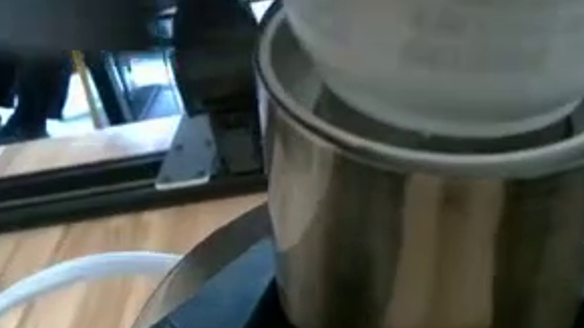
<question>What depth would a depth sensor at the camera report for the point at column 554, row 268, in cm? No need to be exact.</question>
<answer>7 cm</answer>
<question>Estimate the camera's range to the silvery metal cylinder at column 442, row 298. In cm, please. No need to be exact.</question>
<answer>6 cm</answer>
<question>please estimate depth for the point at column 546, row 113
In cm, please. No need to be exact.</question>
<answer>6 cm</answer>
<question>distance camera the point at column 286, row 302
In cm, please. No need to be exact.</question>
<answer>8 cm</answer>
